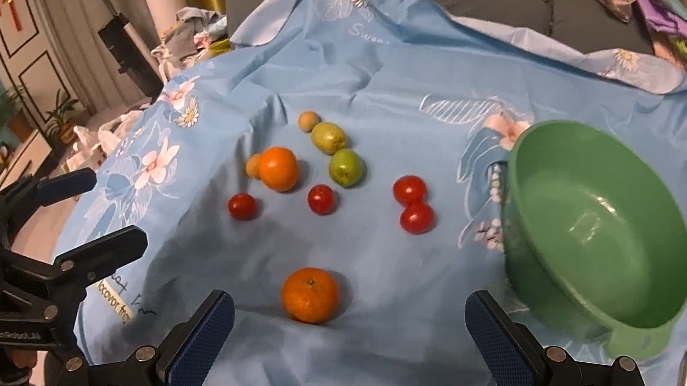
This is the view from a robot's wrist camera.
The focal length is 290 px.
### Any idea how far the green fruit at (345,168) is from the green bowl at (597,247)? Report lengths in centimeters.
26.9 cm

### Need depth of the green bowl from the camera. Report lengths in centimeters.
21.1 cm

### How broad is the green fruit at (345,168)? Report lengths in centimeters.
3.4 cm

